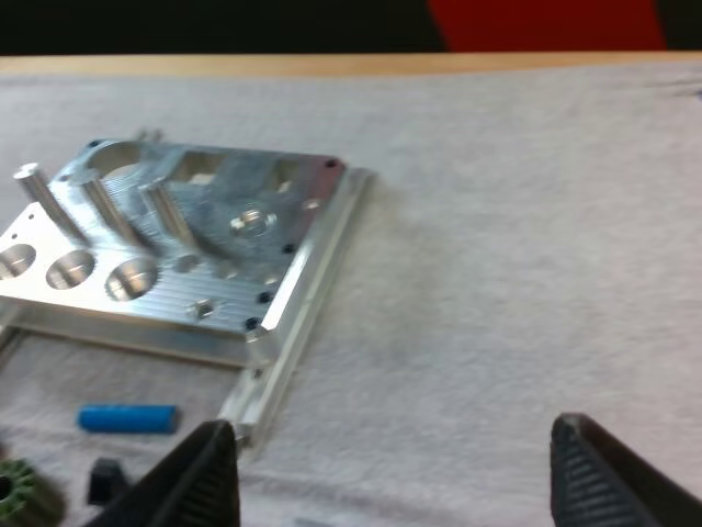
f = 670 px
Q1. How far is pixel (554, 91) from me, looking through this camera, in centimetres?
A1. It's about 64 cm away.

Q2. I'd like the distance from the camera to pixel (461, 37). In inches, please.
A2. Approximately 40 in.

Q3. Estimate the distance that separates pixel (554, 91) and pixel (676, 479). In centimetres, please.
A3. Estimated: 39 cm.

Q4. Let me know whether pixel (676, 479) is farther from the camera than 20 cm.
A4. yep

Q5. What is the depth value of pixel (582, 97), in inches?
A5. Maybe 25 in.

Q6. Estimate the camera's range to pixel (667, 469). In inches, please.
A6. Maybe 15 in.

